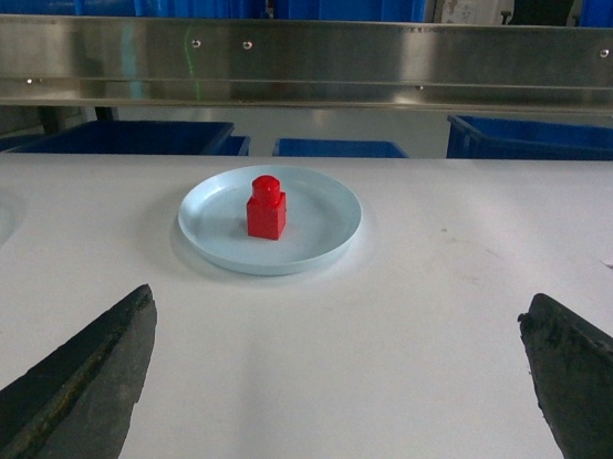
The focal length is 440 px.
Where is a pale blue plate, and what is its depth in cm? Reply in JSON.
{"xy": [322, 207], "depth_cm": 48.4}
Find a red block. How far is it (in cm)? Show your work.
Position in the image: (266, 207)
Edge pixels: (266, 176), (266, 238)
Span in the image = 238 - 176 = 62 px
Physical span ≈ 6.1 cm
Depth = focal length · physical span / span in the image = 440 · 6.1 / 62 = 43.3 cm
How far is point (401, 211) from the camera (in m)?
0.486
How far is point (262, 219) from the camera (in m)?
0.422
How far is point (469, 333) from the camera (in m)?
0.339
